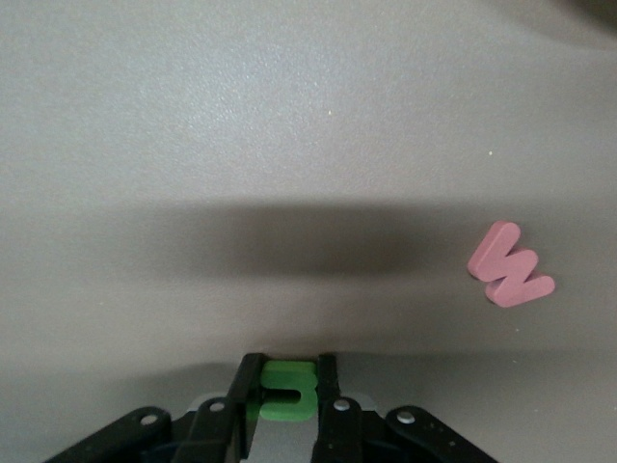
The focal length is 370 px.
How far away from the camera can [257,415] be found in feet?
0.491

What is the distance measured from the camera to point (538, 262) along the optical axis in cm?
15.4

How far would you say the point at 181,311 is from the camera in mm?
149

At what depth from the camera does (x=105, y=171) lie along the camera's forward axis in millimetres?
138

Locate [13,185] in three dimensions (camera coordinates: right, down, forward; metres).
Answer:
(-0.110, -0.018, 0.137)

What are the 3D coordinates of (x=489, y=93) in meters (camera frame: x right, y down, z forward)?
(0.067, -0.054, 0.141)

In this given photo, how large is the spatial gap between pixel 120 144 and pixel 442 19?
12.6 cm

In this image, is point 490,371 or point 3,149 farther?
point 490,371

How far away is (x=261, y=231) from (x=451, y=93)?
0.292 ft

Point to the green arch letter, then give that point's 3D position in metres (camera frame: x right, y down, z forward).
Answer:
(286, 392), at (-0.010, 0.064, 0.152)

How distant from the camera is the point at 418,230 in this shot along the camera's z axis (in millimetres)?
149

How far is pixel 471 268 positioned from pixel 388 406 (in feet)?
0.230

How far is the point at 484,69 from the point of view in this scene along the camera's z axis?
139 millimetres

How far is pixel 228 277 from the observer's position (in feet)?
0.485

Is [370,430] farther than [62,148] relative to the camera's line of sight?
No

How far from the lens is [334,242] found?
14.8cm

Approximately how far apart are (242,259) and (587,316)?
0.150 metres

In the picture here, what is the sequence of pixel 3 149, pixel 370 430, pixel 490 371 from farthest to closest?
1. pixel 490 371
2. pixel 3 149
3. pixel 370 430
